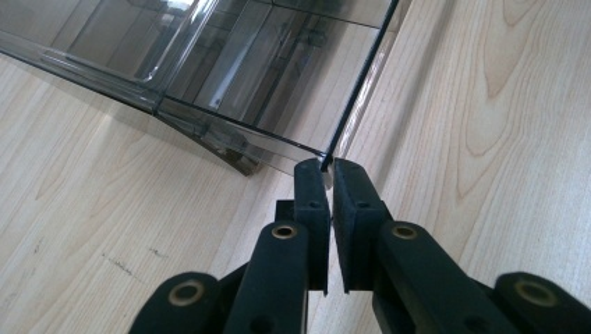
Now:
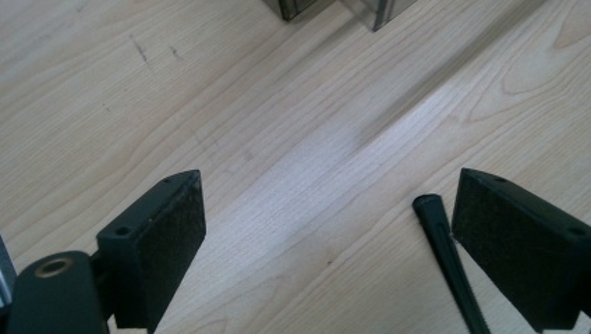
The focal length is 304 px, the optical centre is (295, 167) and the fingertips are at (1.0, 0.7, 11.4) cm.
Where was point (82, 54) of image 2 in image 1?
[62, 297]
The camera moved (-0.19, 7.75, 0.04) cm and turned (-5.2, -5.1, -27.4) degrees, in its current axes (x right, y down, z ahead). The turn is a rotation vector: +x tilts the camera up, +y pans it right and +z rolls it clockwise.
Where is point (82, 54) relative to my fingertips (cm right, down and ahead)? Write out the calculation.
Same point in image 1: (62, 297)
Lens distortion: small
Corrected for the turn = (62, 297) rotated by (5.2, 5.1, 27.4) degrees = (81, 155)
Parallax in y = 155 - 54 = 101 px
Pixels from centre = 155 - 167 = -12 px
Depth = (focal length * move down - pixels from centre * move ahead) / parallax = (304 * 7.75 - (-12) * 0.04) / 101 = (2356 - (-0.48)) / 101 = 2356.48 / 101 = 23.3 cm
Right of the camera ~ -16.5 cm
Down from the camera ~ -8.8 cm
Offset = (right, down, depth) - fingertips = (-16.5, -8.8, 23.3) - (1.0, 0.7, 11.4) = (-17.5, -9.5, 11.9) cm
Between the fingers? no
